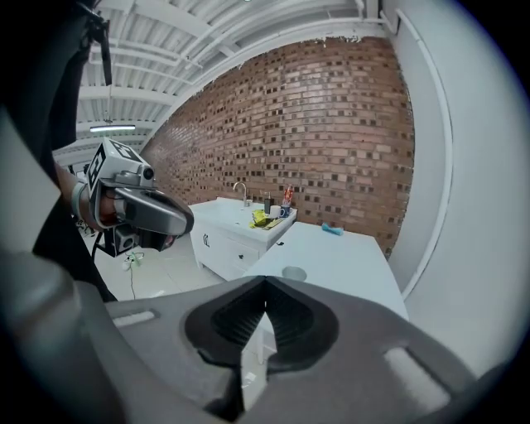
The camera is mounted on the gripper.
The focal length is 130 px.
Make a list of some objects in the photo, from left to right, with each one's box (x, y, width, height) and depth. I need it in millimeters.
white sink cabinet: [190, 197, 106, 84]; 924 mm
dark bottle: [264, 192, 9, 22]; 1048 mm
white cup: [268, 205, 13, 14]; 969 mm
blue mug: [280, 205, 10, 13]; 967 mm
blue cloth: [322, 223, 22, 13]; 813 mm

